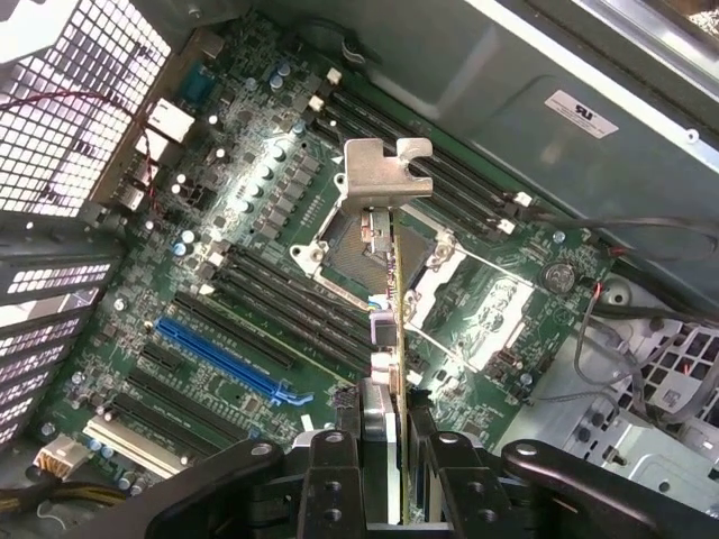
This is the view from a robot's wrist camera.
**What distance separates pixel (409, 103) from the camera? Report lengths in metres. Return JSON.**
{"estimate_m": 0.288}

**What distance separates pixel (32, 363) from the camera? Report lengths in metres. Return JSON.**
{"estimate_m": 0.258}

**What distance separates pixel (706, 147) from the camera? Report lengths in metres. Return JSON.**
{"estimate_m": 0.152}

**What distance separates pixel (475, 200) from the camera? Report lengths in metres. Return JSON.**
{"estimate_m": 0.295}

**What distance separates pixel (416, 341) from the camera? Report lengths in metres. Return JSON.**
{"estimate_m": 0.302}

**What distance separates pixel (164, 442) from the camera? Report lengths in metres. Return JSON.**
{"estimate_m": 0.302}

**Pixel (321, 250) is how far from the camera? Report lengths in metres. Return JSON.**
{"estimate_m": 0.290}

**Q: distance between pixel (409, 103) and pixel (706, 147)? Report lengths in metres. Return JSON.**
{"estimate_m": 0.175}

